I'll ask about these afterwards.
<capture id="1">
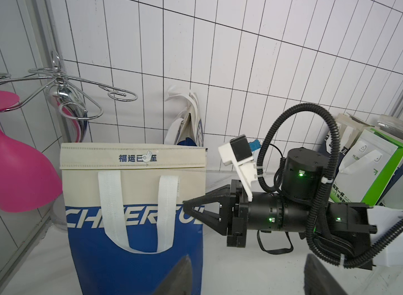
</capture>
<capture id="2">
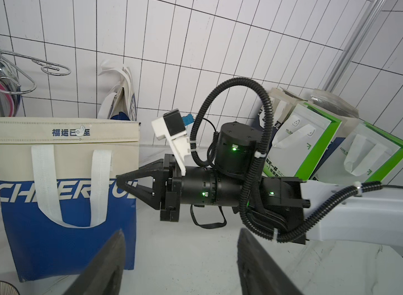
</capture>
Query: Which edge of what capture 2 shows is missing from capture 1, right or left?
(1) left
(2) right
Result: 2
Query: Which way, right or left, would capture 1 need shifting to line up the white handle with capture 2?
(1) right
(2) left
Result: 2
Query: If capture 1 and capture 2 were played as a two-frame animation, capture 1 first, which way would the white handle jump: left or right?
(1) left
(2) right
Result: 1
